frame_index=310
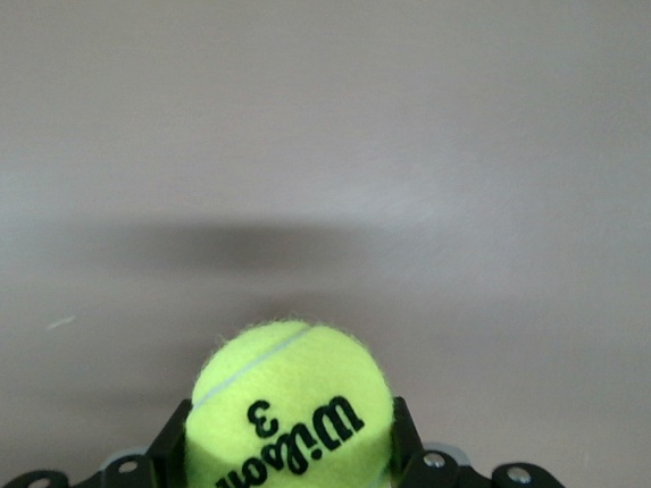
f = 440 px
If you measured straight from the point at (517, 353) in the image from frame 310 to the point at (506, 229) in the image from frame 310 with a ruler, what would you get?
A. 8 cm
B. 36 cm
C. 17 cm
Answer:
A
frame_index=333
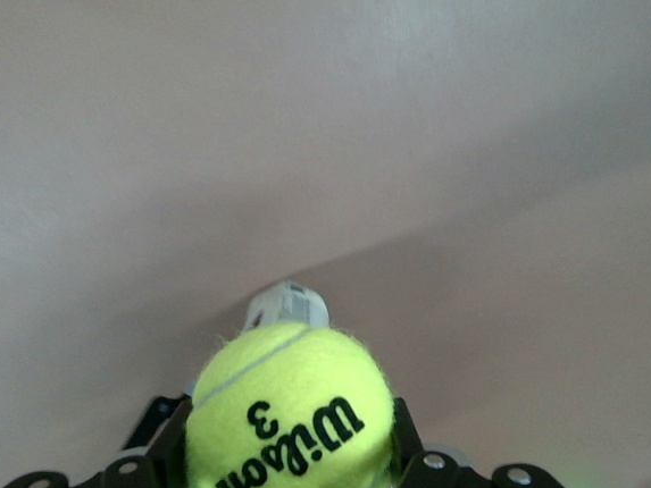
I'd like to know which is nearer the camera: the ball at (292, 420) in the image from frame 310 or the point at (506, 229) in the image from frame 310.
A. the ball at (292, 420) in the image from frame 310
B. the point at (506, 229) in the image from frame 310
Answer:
A
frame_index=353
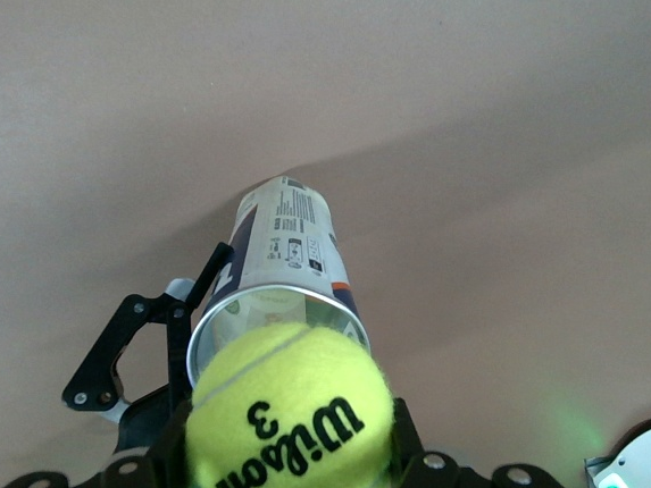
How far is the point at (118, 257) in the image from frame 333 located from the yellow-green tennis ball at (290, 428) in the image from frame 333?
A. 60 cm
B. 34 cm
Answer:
B
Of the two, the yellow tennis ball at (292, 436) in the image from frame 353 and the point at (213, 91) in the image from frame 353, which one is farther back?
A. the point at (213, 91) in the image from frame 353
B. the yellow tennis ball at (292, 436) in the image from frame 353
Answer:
A
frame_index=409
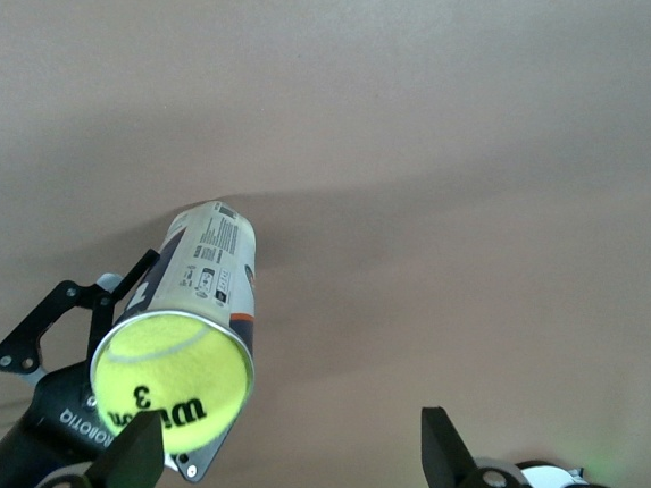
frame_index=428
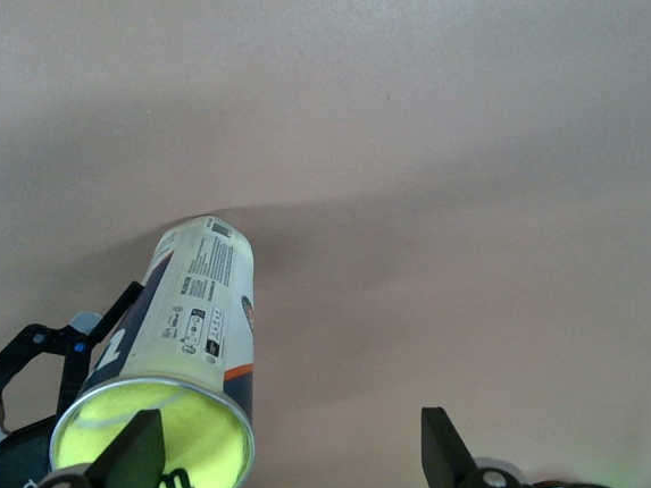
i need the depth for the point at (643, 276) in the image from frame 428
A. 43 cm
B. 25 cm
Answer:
A
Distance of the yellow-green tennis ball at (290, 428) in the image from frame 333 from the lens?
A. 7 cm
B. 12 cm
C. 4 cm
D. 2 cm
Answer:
B
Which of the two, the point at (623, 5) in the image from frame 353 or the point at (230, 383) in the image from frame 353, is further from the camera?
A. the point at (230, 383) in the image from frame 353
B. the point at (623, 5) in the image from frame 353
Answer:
B
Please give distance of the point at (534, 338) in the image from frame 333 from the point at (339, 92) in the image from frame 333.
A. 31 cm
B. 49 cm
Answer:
A
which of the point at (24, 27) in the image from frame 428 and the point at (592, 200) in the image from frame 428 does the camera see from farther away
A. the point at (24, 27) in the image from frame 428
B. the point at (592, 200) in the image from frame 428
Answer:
B
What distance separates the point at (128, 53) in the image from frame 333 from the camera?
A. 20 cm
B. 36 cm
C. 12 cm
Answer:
B
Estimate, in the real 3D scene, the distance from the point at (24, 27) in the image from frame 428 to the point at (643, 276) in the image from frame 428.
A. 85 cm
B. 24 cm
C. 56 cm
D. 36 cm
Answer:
C
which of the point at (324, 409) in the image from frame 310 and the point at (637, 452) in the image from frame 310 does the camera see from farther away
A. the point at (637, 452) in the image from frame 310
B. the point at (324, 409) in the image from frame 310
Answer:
A
